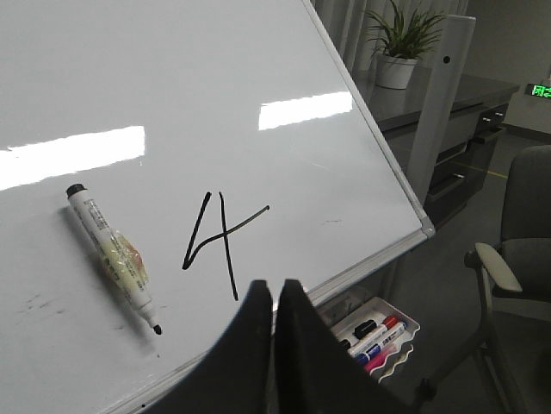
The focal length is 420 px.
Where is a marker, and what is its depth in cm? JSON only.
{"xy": [121, 260], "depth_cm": 32.4}
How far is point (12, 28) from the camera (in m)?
0.366
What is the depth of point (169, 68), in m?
0.453
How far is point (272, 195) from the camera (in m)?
0.476
